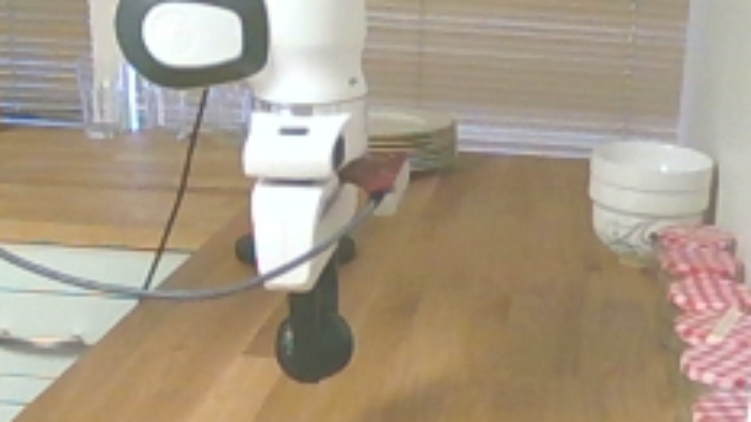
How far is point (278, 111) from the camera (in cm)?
90.9
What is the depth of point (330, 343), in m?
1.04
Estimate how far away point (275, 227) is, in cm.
88.1
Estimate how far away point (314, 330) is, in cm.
96.9
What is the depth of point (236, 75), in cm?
89.1
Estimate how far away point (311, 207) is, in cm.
87.8
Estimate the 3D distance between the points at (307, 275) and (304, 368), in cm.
12.2
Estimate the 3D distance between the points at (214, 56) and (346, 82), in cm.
9.6
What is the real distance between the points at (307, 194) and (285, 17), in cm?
12.5
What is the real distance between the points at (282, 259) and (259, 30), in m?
0.16
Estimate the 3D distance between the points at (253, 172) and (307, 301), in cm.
12.1
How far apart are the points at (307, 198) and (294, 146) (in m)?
0.04
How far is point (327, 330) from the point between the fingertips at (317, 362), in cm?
3.1
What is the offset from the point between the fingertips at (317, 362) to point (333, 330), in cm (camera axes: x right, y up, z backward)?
1.1, 2.6, -1.5
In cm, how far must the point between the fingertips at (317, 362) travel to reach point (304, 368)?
3.4
